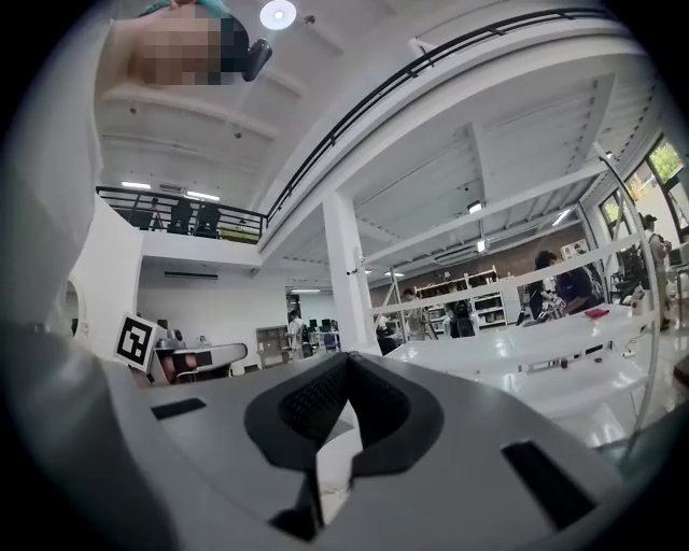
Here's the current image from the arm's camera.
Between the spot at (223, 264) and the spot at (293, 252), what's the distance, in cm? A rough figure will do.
approximately 147 centimetres
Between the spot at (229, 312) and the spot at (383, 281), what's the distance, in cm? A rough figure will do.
approximately 455 centimetres
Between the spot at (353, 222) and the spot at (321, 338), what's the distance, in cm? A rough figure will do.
approximately 521 centimetres
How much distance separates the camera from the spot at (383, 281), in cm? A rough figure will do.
approximately 521 centimetres
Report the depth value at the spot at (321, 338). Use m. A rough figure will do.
approximately 5.75 metres
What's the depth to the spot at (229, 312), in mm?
approximately 3506 millimetres
